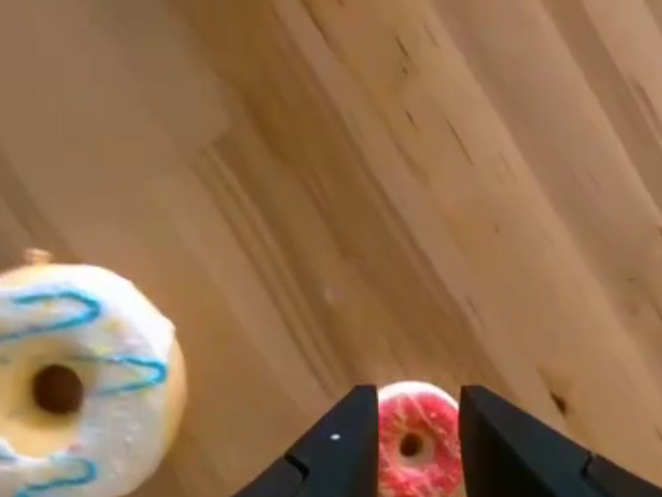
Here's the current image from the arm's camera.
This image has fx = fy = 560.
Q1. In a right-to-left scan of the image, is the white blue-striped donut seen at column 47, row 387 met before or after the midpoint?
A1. After

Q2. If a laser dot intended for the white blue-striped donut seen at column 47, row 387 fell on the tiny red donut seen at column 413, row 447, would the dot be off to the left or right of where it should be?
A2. Right

